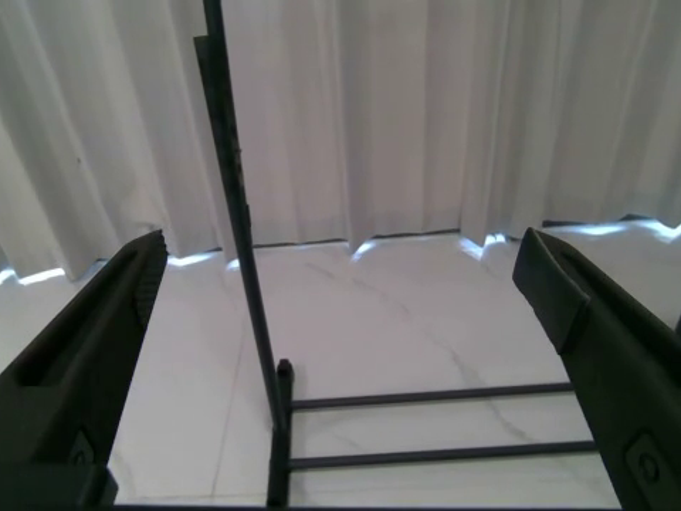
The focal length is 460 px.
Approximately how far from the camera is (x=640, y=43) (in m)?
1.32

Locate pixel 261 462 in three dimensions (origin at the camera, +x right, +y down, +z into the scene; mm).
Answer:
(-152, 400, 876)

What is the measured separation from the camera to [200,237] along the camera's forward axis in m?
1.55

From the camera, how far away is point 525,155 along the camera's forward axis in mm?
1440

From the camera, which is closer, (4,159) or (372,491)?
(372,491)

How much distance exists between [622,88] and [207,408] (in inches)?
56.46

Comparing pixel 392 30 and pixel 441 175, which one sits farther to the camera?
pixel 441 175

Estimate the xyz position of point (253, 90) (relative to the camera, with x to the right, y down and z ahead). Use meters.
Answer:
(-0.254, -0.480, 1.325)

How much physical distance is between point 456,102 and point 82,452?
142.4 centimetres

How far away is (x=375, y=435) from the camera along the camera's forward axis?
3.031 feet

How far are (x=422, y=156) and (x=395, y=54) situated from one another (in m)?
0.32

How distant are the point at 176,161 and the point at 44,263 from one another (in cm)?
59.1

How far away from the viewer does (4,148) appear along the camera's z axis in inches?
50.58

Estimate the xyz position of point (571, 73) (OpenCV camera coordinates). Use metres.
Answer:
(0.656, -0.521, 1.363)

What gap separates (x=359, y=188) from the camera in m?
1.51

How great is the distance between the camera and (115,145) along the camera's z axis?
1.41m

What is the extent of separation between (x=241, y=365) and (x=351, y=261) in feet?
1.76

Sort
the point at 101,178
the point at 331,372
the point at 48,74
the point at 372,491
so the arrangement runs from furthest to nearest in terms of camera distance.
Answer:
the point at 101,178, the point at 48,74, the point at 331,372, the point at 372,491

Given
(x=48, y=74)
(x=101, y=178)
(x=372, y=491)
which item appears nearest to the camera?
(x=372, y=491)

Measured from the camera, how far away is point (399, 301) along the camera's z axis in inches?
51.17

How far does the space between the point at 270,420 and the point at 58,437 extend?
0.89m

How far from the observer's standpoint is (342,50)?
50.24 inches

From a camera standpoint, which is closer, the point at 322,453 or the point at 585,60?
the point at 322,453
